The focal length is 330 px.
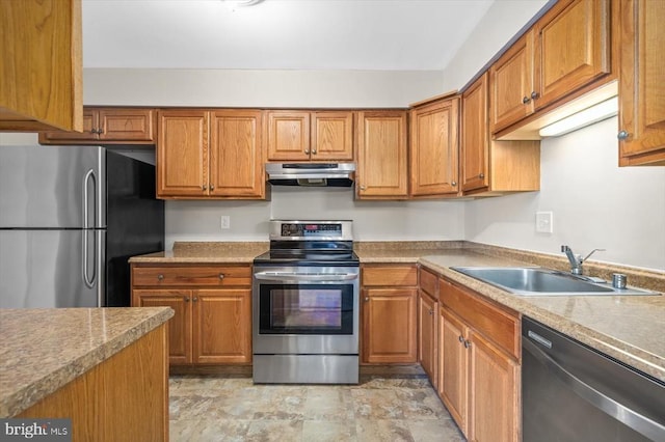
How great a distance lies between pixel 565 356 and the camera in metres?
0.92

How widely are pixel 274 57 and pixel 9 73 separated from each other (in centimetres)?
229

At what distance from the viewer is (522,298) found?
116 centimetres

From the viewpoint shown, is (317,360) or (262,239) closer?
(317,360)

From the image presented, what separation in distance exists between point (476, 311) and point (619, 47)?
3.57 feet

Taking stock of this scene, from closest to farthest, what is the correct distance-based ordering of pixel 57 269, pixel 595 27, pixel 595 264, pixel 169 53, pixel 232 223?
pixel 595 27
pixel 595 264
pixel 57 269
pixel 169 53
pixel 232 223

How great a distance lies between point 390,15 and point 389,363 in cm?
237

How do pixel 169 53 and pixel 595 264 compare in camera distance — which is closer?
pixel 595 264

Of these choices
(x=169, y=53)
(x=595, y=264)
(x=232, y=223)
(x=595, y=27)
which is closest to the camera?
(x=595, y=27)

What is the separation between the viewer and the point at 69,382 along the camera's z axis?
0.59m

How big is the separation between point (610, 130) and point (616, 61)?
1.72ft

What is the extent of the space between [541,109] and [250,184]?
2.02 m

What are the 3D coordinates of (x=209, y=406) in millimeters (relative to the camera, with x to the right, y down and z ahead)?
(-779, 1174, 2107)

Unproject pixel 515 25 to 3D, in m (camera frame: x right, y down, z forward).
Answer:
(0.92, -0.98, 1.66)

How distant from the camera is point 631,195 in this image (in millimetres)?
1393

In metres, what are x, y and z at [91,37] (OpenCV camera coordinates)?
(-1.68, -1.28, 2.33)

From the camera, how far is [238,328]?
7.93 ft

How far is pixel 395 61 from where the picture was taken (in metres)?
2.67

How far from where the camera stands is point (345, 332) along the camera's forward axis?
7.75ft

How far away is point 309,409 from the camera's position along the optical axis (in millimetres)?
2064

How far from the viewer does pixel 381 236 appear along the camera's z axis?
304 centimetres

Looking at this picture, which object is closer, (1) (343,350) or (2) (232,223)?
(1) (343,350)

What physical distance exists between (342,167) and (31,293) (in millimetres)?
2234
